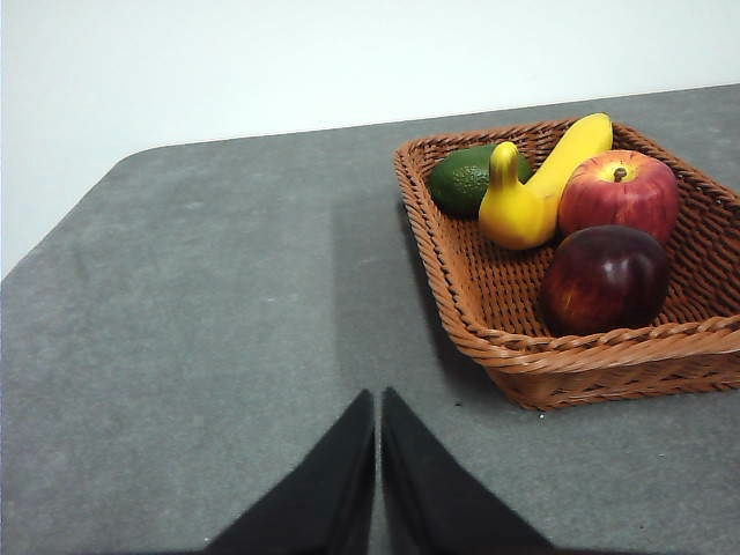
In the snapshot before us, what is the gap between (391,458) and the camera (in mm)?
102

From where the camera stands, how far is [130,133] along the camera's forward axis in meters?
0.679

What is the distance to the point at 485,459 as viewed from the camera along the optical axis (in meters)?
0.247

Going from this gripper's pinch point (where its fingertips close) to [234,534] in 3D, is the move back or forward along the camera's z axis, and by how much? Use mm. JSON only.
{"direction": "back", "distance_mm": 53}

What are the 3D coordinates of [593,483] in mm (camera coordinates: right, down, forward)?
(94, 90, 231)

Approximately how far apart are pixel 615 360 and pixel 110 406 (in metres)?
0.264

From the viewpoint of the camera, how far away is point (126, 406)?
0.297 metres

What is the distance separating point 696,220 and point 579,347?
17.0 centimetres

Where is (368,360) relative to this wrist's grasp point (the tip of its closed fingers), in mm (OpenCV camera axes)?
(-7, 19, 188)

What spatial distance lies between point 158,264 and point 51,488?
21.1 cm

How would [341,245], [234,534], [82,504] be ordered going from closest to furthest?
1. [234,534]
2. [82,504]
3. [341,245]

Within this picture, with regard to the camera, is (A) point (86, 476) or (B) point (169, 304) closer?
(A) point (86, 476)

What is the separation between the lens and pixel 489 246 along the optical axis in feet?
1.277

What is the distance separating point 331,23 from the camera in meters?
0.632

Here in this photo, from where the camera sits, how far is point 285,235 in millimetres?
454

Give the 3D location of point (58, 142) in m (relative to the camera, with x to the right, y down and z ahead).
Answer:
(-0.410, -0.174, 0.676)

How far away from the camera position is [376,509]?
0.231 m

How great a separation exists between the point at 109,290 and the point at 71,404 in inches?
4.79

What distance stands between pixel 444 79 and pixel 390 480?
25.74 inches

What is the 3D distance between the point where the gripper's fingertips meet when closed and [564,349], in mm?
125

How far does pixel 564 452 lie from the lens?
0.246m

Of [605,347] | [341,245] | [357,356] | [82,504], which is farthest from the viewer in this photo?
[341,245]

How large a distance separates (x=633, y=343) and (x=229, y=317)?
251mm

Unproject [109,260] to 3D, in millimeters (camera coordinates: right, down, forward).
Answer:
(-226, -15, 442)

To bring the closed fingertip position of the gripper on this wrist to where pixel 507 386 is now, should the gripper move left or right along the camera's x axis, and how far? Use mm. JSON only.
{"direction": "right", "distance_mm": 62}

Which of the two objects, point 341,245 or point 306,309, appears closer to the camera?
point 306,309

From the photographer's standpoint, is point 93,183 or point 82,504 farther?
point 93,183
